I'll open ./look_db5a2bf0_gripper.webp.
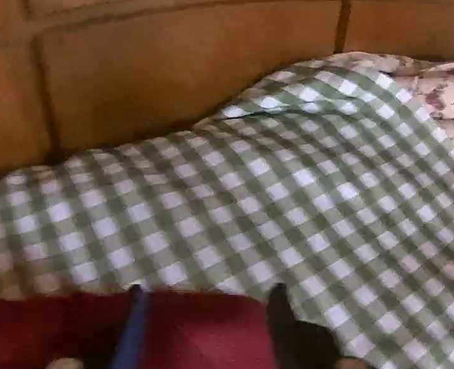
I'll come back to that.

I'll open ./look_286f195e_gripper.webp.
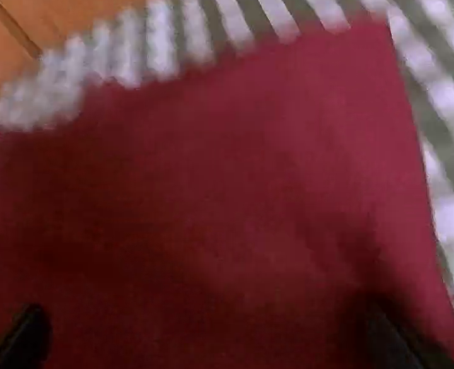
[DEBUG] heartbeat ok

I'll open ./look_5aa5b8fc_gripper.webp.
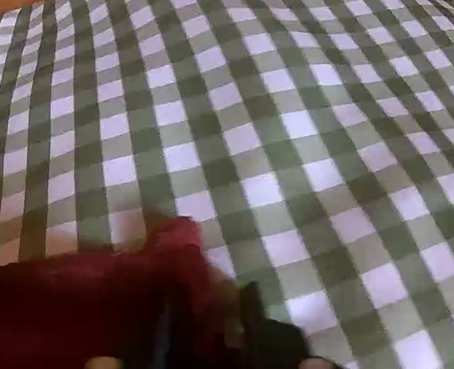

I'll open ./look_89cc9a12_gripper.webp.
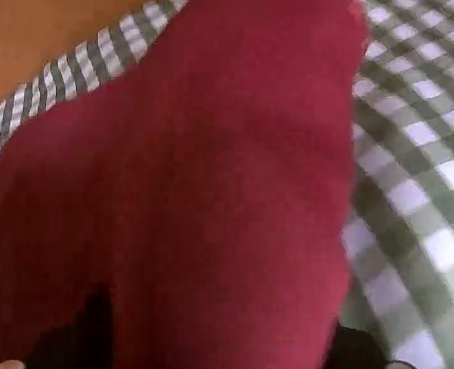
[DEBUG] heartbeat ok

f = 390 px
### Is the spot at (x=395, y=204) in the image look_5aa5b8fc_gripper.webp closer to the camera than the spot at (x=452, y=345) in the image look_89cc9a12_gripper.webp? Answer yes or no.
No

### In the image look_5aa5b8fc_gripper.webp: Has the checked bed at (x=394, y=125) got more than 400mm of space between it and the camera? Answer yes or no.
No

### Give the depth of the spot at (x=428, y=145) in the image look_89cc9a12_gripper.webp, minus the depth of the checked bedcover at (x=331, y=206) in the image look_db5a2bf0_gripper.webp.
-155mm

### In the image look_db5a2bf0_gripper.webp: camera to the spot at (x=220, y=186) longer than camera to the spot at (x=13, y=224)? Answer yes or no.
Yes

